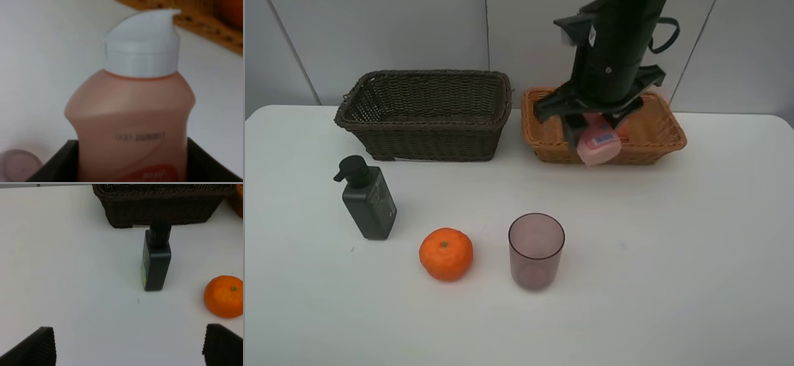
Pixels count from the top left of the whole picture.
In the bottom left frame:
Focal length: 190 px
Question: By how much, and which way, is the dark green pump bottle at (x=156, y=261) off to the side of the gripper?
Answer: 4.7 cm right

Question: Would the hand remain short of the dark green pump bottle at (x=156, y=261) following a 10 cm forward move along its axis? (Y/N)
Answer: Y

